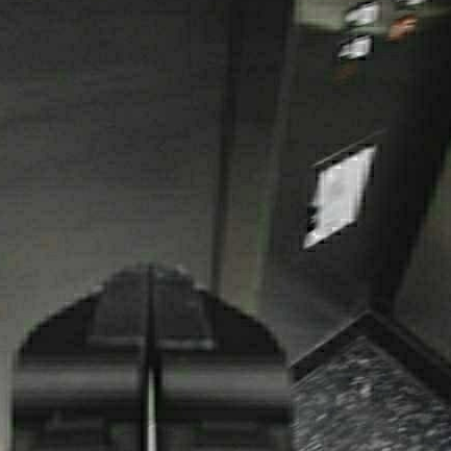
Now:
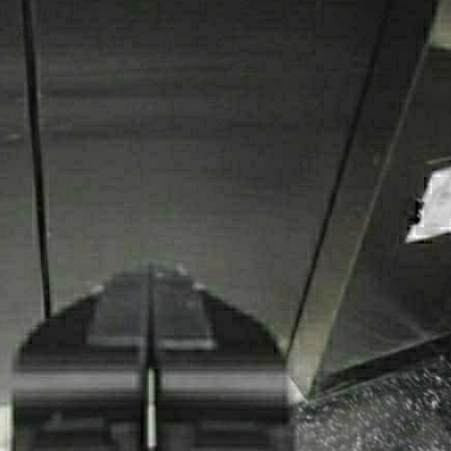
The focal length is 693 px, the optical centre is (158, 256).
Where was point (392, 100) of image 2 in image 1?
[260, 107]
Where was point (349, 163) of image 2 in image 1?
[227, 178]
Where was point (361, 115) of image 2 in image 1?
[229, 125]
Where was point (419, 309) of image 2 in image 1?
[331, 303]
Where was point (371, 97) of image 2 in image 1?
[236, 105]
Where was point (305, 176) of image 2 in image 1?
[181, 205]
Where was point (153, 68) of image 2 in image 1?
out of view
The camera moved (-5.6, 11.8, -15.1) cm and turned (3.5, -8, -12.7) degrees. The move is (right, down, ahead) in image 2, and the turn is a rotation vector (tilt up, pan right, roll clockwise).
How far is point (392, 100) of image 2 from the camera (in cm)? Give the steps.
Match in image 1: (260, 107)
Lens distortion: small
With the camera's turn undone = (260, 107) rotated by (-3.5, 8, 12.7) degrees = (386, 184)
Shift in y = 184 − 100 = 84 px
Pixels from centre = 184 − 256 = -72 px
Depth = (focal length × move down − pixels from centre × move ahead) ÷ shift = (693 × 11.8 − (-72) × (-15.1)) ÷ 84 = (8177.4 − 1087.2) ÷ 84 = 7090.2 ÷ 84 = 84.4 cm
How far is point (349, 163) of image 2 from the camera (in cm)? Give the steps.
Match in image 1: (227, 178)
Lens distortion: small
With the camera's turn undone = (227, 178) rotated by (-3.5, 8, 12.7) degrees = (337, 247)
Shift in y = 247 − 163 = 84 px
Pixels from centre = 247 − 256 = -9 px
Depth = (focal length × move down − pixels from centre × move ahead) ÷ shift = (693 × 11.8 − (-9) × (-15.1)) ÷ 84 = (8177.4 − 135.9) ÷ 84 = 8041.5 ÷ 84 = 95.7 cm
